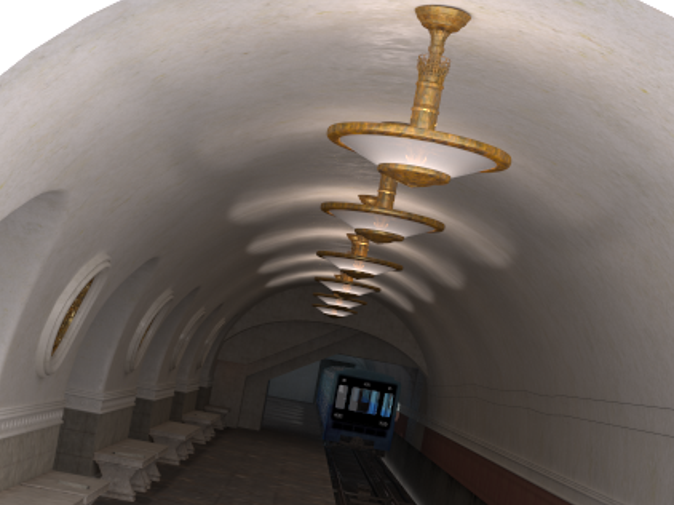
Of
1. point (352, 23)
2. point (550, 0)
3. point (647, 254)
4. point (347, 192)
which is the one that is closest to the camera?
point (550, 0)

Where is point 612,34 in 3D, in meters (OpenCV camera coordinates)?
(1.38, -1.09, 7.28)

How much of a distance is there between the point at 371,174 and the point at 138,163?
4.48 m

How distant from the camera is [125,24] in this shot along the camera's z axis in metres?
7.00

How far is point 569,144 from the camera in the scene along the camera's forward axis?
9885 mm

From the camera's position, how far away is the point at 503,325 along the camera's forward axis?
19746 mm

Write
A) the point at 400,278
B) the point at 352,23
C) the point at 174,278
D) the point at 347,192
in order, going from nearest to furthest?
the point at 352,23
the point at 347,192
the point at 174,278
the point at 400,278

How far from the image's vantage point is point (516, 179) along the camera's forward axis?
39.4ft

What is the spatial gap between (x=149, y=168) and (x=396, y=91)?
2.04 m

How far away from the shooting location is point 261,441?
32.9m

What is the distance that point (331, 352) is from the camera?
37.8 metres

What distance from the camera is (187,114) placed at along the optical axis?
9707mm

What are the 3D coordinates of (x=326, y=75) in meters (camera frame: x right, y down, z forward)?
(-0.07, -1.18, 9.63)

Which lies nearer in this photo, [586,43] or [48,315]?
[586,43]

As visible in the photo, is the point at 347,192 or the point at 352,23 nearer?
the point at 352,23

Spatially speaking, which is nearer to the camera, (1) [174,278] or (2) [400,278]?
(1) [174,278]

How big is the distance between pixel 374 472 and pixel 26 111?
36.5 meters

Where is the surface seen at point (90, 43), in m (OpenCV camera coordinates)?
(-1.21, -1.02, 7.00)

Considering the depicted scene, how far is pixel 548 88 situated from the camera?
347 inches

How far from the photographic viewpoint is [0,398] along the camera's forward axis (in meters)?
11.0

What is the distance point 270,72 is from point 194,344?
64.9 feet

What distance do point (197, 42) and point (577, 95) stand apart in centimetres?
234

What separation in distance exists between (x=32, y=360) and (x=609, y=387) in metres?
5.82
